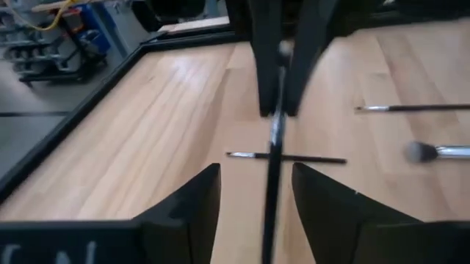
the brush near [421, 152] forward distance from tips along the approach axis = 12.7 centimeters
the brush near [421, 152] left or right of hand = right
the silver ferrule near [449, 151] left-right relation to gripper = right
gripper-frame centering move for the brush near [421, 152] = 18.1 centimeters right; 4.7 centimeters down
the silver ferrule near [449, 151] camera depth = 24.2 centimeters
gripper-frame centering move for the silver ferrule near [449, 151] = 20.8 centimeters right; 4.4 centimeters down
